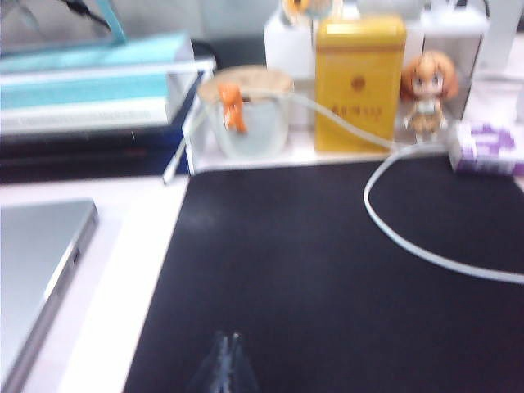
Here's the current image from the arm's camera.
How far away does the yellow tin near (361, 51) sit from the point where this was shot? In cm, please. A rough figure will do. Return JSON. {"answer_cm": 35}
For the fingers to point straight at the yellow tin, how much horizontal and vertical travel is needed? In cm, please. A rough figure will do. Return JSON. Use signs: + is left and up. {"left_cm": -9, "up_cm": 1}
